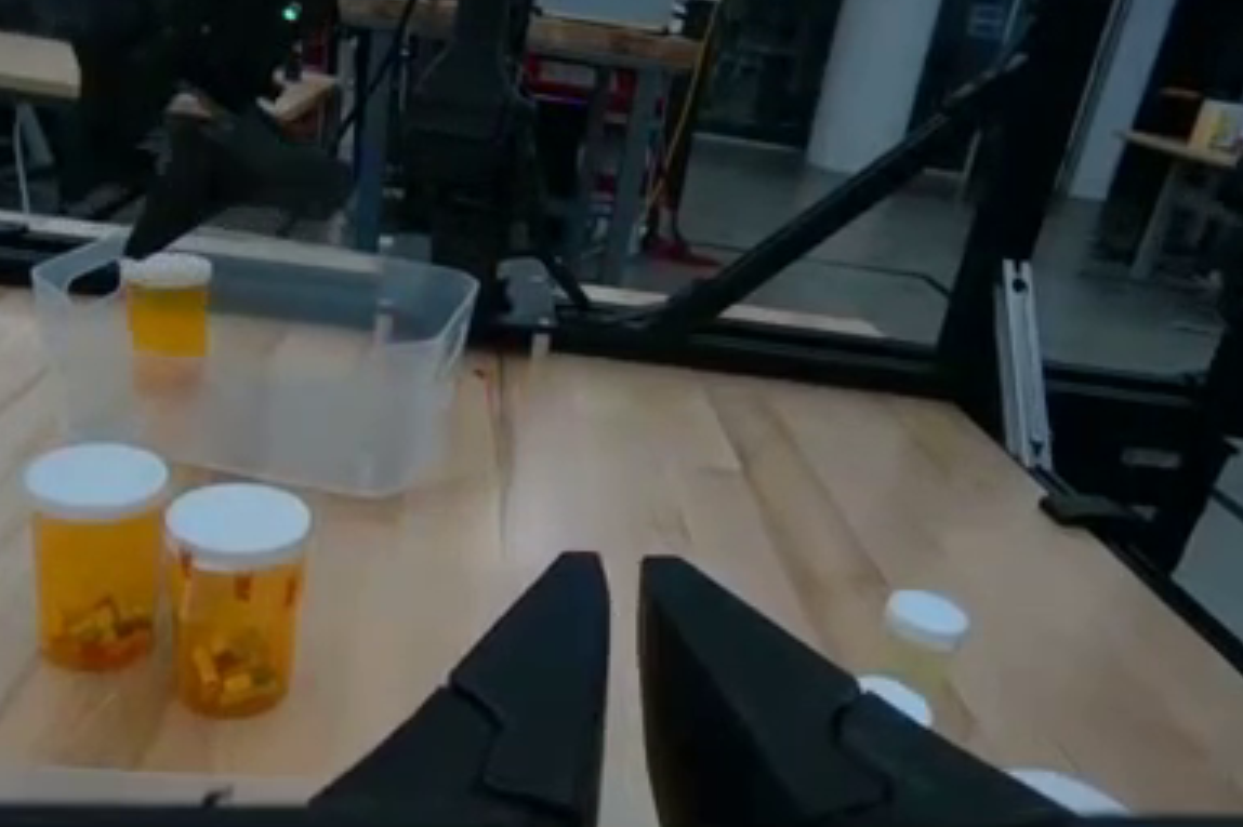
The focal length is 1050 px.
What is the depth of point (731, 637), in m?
0.084
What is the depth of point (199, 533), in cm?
33.2
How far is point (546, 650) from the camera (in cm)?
8.1
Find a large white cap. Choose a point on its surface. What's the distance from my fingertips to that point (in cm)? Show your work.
Where the fingertips would meet: at (641, 616), depth ≈ 11.0 cm
Large white cap: at (929, 617), depth ≈ 35.9 cm
Forward = object depth − fingertip depth = 35.9 − 11.0 = 24.9 cm
Right of the fingertips ≈ 12.2 cm
Down from the fingertips ≈ 4.4 cm
Straight-line distance = √(forward² + right² + down²) = √(24.9² + 12.2² + 4.4²) = 28.1 cm
